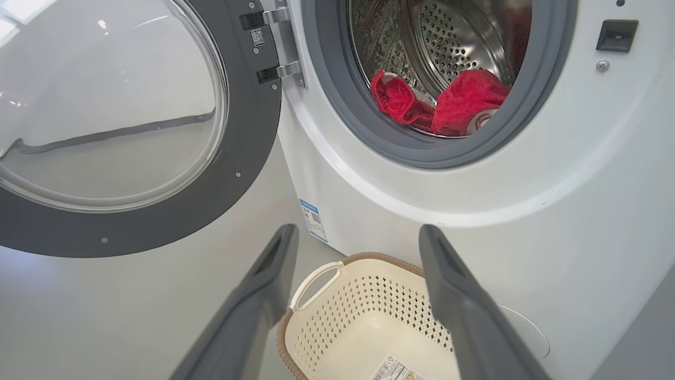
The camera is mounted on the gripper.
Identify whichever of point (212, 53) and point (64, 379) lies farther from the camera.

Point (64, 379)

What is the direct line distance between point (212, 53) and point (479, 235)?

Approx. 40.2 centimetres

What distance is point (506, 50) from the camera at?

Approx. 55.3 centimetres

Report the depth value at point (479, 235).

Approx. 35.4 centimetres

Judging from the image, how far is point (64, 379) from point (201, 257)?

Approx. 30.8 centimetres

Can you tell how far point (650, 274) is from the camera?

Approx. 24.0 centimetres

Can you tell how far point (512, 275) is from the camera?

Approx. 35.1 centimetres

